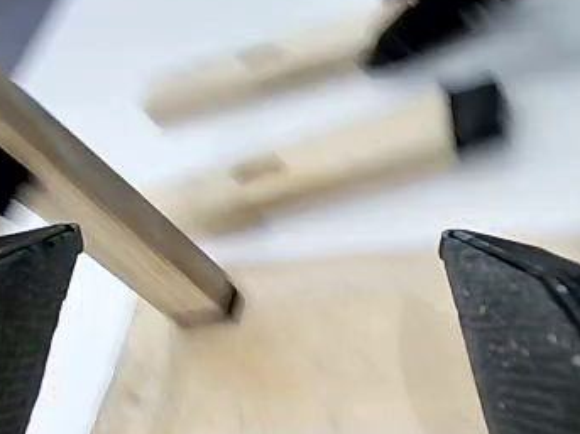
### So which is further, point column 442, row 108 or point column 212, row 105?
Point column 212, row 105.

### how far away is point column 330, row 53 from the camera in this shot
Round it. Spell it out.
Thirty-five centimetres.

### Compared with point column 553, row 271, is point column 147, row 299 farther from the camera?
Yes.

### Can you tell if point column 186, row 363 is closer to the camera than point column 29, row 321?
No.

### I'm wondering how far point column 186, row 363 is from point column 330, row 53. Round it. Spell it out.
Twenty-two centimetres.

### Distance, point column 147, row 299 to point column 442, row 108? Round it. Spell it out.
Nineteen centimetres.

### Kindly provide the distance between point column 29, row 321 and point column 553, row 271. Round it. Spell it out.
Eight centimetres.

